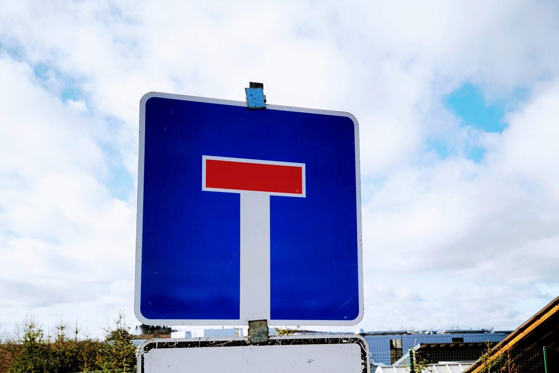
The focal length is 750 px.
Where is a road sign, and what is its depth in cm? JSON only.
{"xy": [247, 215], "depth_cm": 196.7}
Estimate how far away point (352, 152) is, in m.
2.141
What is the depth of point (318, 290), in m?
1.997
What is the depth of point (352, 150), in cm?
214.4
